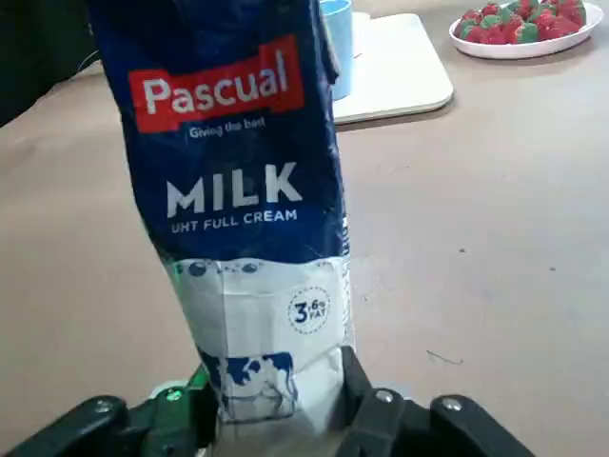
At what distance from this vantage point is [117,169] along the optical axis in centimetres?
48.3

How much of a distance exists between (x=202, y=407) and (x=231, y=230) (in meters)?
0.066

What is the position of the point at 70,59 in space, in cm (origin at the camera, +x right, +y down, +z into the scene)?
(-59.3, -43.1, 92.3)

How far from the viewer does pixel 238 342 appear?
92mm

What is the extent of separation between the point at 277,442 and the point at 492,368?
151mm

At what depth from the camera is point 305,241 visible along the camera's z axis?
9.1 centimetres

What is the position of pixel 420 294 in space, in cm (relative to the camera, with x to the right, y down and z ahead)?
(7.7, 4.3, 24.7)

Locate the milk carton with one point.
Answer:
[239,190]

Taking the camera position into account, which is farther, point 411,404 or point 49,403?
point 49,403

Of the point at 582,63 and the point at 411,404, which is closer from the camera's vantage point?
the point at 411,404

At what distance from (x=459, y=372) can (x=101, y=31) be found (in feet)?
0.717

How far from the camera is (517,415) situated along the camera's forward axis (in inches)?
7.23

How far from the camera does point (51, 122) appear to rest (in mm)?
686

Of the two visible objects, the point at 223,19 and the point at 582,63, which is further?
the point at 582,63

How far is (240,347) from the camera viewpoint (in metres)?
0.092

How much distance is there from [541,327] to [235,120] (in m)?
0.216

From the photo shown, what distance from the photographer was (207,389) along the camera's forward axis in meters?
0.119

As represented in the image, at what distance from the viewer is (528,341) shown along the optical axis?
209 millimetres
